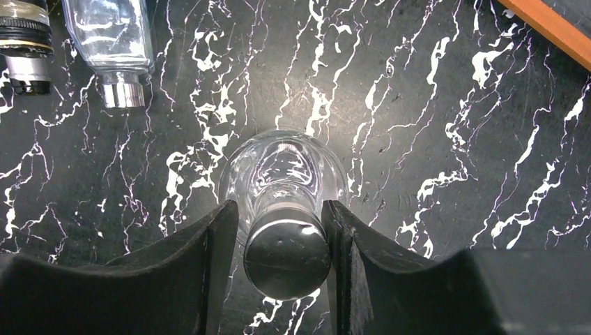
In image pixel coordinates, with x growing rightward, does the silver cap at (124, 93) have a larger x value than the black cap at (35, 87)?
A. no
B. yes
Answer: B
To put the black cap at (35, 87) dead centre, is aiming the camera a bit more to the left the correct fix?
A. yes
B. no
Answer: A
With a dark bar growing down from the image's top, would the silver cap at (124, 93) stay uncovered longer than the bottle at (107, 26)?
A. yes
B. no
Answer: A
